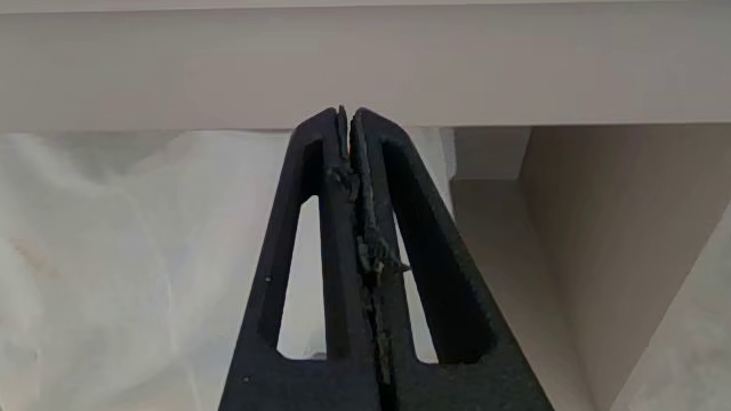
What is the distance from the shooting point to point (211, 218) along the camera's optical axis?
609mm

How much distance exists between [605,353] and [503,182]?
296 millimetres

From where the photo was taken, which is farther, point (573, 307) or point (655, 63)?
point (573, 307)

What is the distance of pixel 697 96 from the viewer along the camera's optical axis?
1.485 feet

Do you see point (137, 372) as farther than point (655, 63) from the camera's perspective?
Yes

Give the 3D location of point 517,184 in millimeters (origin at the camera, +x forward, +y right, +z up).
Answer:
(971, 191, 29)

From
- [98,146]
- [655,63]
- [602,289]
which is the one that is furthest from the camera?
[602,289]

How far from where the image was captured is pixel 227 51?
0.389 m

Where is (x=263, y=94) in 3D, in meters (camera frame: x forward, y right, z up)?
(0.415, -0.059, 0.064)

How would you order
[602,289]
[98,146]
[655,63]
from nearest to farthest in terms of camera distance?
[655,63] → [98,146] → [602,289]

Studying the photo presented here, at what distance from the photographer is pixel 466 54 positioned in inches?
16.05

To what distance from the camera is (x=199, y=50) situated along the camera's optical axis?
0.386m

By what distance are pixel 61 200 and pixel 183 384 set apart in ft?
0.722

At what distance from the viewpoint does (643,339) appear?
0.664 m

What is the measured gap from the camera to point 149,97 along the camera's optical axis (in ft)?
1.344

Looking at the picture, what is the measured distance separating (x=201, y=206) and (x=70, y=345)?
0.692 ft

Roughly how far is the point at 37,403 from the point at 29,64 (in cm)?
42.2

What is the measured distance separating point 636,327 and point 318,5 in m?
0.447

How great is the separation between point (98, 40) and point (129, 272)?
1.024ft

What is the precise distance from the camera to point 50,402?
2.249 feet

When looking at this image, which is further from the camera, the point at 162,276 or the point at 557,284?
the point at 557,284

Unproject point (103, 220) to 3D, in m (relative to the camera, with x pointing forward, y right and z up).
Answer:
(0.610, -0.225, -0.013)

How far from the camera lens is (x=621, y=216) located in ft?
2.269
